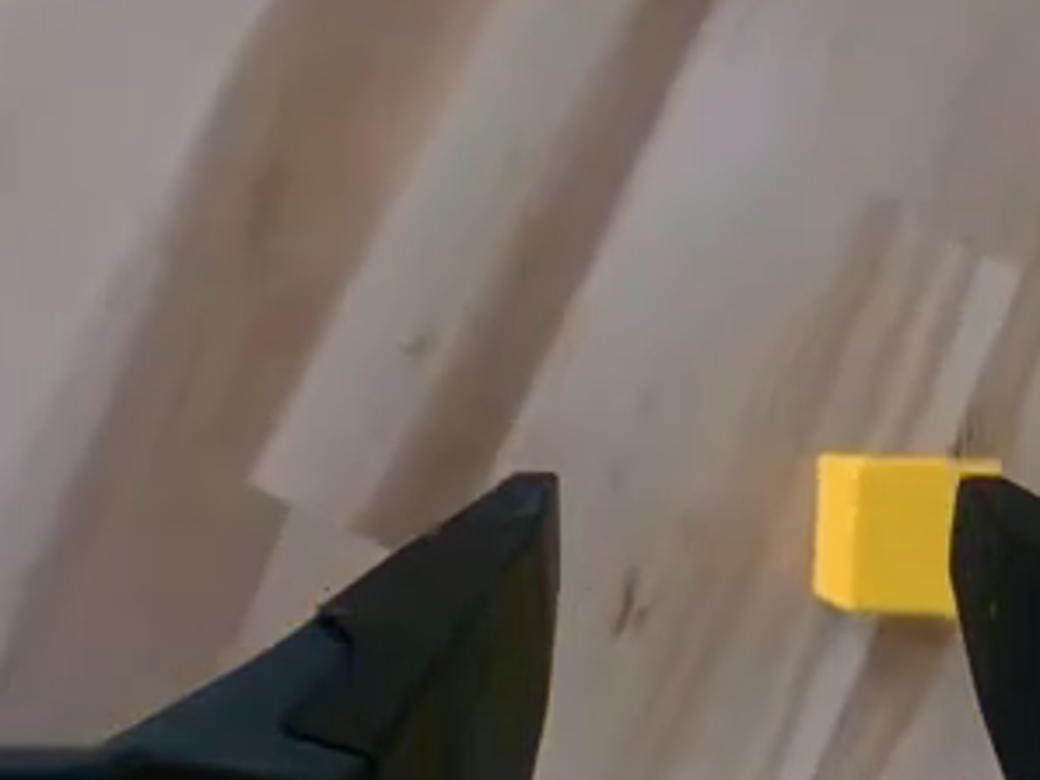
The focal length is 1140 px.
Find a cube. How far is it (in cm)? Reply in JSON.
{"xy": [887, 536], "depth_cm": 22.9}
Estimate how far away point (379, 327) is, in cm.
24.0
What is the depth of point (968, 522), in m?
0.104
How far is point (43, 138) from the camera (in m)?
0.237
